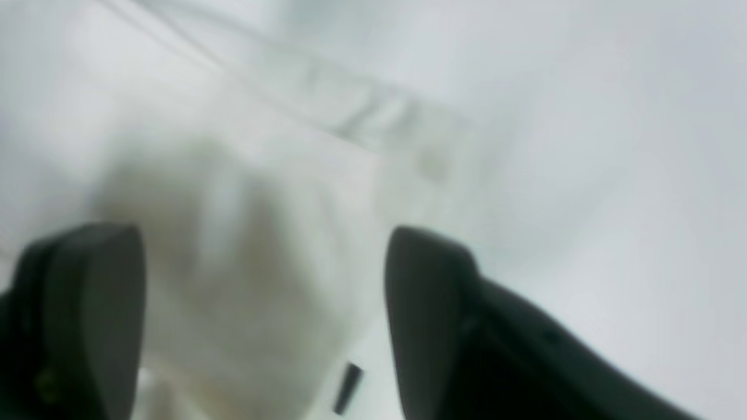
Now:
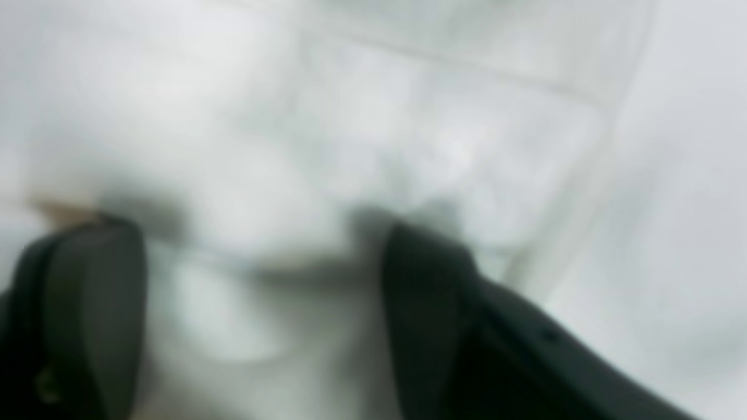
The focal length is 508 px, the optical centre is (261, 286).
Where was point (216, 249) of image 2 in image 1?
[328, 201]
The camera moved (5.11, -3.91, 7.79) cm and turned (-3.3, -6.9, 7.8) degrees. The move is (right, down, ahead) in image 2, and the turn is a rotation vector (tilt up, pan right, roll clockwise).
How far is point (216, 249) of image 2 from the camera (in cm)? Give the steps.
Match in image 1: (328, 201)
Lens distortion: small
Corrected for the turn = (328, 201) rotated by (3.3, 6.9, -7.8) degrees = (378, 155)
Shift in x = 378 - 216 = 162 px
Pixels from centre = 378 - 261 = 117 px
Depth = (focal length * move right - pixels from centre * move ahead) / shift = (508 * 5.11 - 117 * 7.79) / 162 = (2595.88 - 911.43) / 162 = 1684.45 / 162 = 10.4 cm
